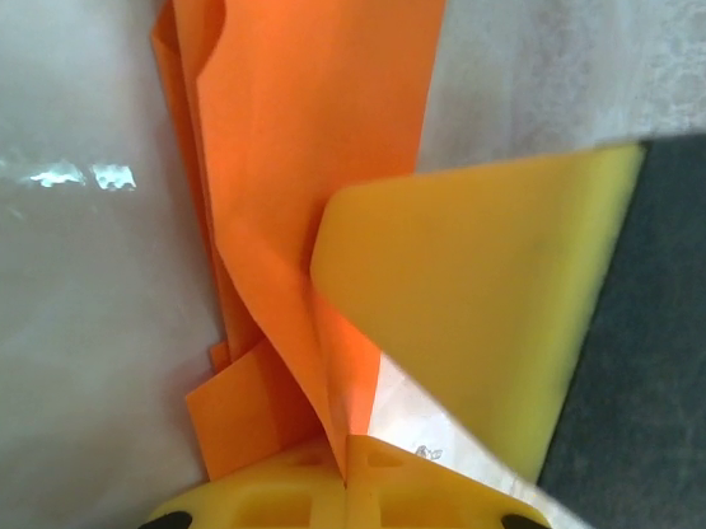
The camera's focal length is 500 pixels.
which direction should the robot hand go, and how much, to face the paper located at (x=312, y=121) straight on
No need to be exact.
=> left by 0 centimeters and up by 6 centimeters
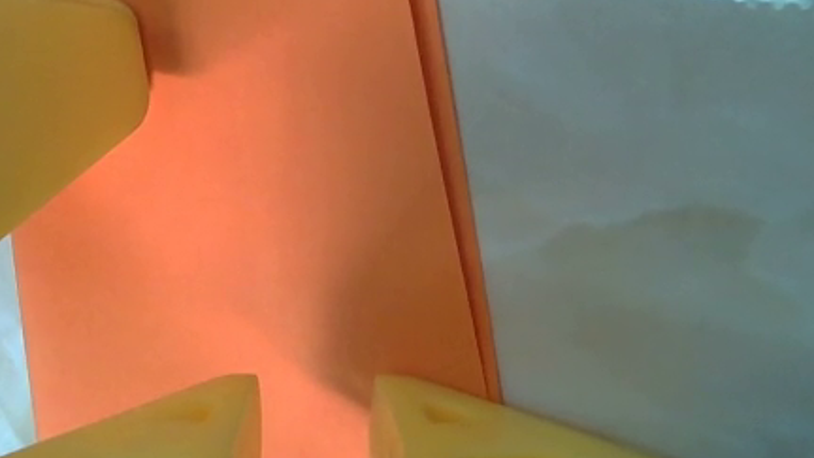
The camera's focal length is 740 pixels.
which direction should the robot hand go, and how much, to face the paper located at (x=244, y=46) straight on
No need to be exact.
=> left by 1 centimeter and up by 4 centimeters
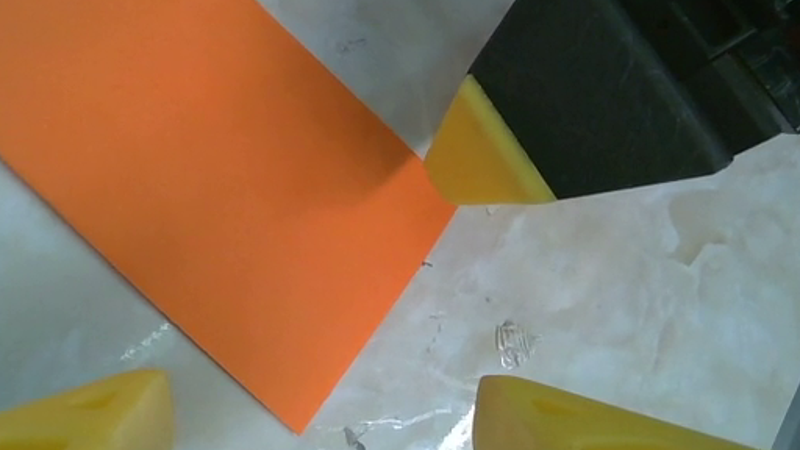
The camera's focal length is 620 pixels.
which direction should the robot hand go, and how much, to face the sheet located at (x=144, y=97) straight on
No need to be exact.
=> left by 5 centimeters and up by 1 centimeter
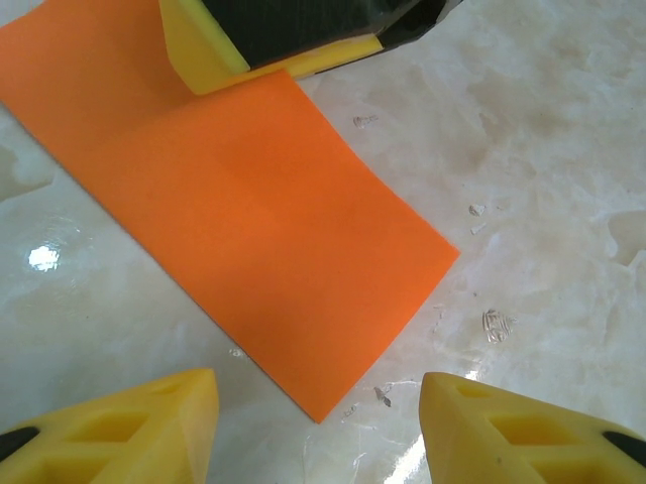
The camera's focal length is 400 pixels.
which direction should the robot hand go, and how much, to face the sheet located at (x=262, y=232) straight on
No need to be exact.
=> left by 2 centimeters and up by 0 centimeters
